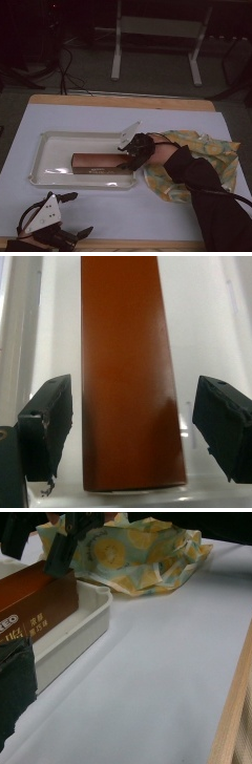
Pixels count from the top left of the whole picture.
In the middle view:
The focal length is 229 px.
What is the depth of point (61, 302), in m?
0.189
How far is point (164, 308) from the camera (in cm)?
13.2
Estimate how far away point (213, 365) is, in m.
0.188
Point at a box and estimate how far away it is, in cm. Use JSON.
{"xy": [125, 361], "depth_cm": 12.1}
